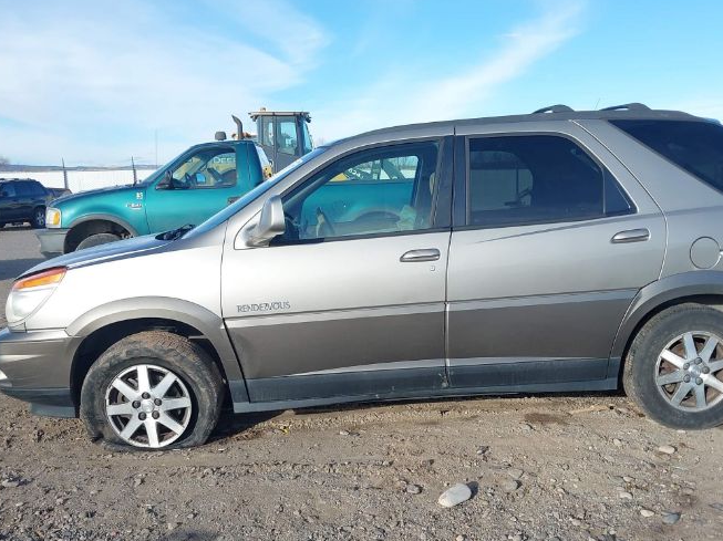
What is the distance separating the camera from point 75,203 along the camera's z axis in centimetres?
859

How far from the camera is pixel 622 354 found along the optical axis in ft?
12.7

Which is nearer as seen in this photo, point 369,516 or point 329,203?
point 369,516

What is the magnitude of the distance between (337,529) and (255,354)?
1187mm

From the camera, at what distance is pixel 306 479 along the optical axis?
3.50 m

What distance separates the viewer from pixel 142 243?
4284 mm

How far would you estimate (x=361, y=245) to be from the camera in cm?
374

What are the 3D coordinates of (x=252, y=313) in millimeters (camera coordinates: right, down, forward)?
(-619, 250, 3735)

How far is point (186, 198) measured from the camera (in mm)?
8438

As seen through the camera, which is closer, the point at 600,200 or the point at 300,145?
the point at 600,200

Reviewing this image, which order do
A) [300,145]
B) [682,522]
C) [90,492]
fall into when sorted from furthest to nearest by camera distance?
1. [300,145]
2. [90,492]
3. [682,522]

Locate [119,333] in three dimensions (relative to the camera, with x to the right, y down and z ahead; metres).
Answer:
(-1.46, 0.38, 3.97)

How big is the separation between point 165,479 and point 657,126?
3637mm

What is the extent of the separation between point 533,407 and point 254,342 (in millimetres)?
1950

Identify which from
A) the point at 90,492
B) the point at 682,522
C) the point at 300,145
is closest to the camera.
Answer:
the point at 682,522

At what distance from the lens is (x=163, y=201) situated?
8472mm

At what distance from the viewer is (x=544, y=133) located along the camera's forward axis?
3973 millimetres

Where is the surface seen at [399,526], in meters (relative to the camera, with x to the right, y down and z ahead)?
(0.18, 1.21, 2.99)

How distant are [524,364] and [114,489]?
241cm

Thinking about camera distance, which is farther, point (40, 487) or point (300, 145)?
point (300, 145)

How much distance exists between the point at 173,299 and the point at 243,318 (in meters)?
0.41

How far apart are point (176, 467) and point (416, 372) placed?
4.88ft

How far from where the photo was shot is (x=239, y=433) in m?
4.18
